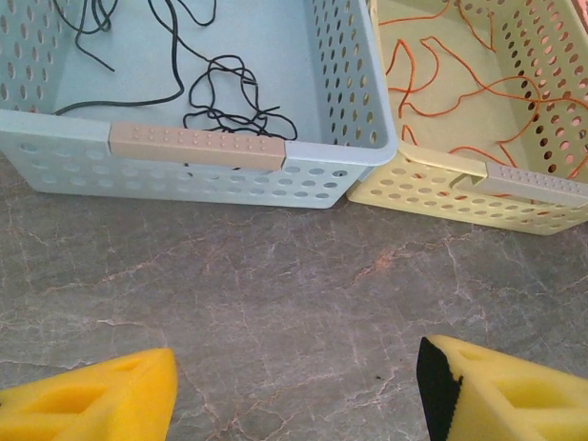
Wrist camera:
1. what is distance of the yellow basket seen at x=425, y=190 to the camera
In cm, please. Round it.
about 26cm
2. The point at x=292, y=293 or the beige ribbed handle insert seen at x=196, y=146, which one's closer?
the beige ribbed handle insert seen at x=196, y=146
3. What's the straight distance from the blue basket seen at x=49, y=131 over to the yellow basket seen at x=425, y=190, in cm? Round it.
about 22cm
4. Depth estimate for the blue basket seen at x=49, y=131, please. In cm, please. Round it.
about 16cm
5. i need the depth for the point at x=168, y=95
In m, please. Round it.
about 0.28m
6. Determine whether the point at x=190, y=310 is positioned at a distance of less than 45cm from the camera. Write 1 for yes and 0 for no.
1
